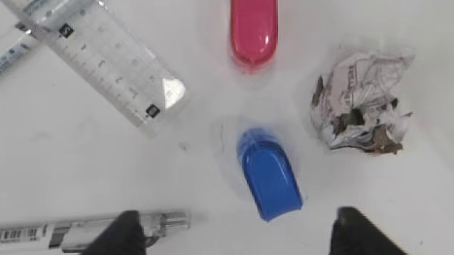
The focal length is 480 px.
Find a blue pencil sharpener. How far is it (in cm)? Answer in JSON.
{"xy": [268, 174], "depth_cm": 19.0}
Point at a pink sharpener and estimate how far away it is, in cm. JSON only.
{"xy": [252, 20], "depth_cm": 18.5}
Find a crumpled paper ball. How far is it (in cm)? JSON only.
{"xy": [361, 99], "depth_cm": 19.3}
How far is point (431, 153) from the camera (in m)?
0.230
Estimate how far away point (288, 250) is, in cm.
23.1
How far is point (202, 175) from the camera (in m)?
0.225
